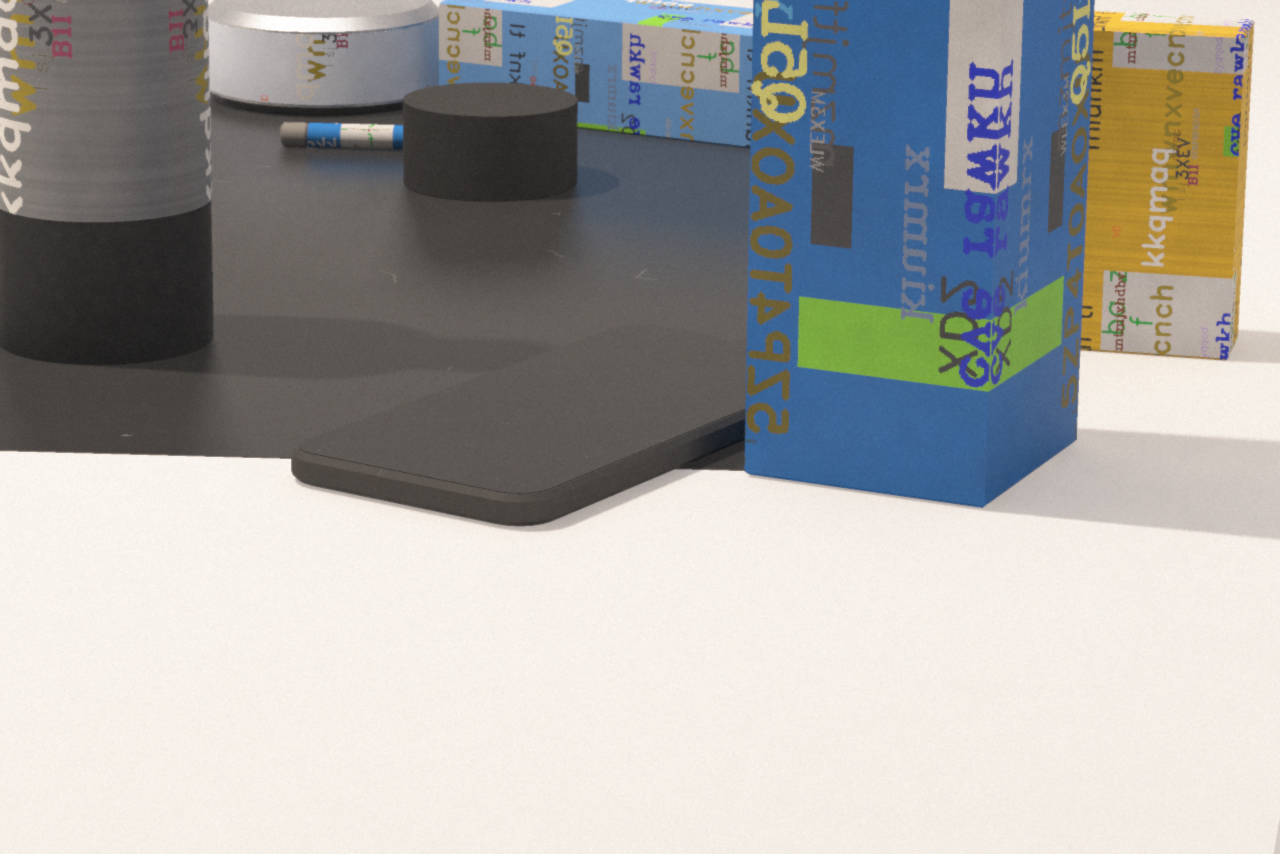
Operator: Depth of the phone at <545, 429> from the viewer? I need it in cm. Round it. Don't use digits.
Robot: One hundred four centimetres.
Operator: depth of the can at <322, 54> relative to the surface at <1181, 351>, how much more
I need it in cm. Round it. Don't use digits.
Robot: Thirty centimetres.
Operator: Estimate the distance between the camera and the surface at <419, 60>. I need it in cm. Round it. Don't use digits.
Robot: One hundred forty-seven centimetres.
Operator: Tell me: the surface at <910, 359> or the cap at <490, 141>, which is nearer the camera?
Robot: The surface at <910, 359>.
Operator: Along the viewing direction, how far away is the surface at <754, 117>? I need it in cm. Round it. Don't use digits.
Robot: One hundred one centimetres.
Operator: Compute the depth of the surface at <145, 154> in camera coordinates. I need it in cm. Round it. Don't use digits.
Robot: One hundred twelve centimetres.
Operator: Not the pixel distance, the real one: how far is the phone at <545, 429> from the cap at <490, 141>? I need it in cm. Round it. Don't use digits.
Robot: Thirty centimetres.
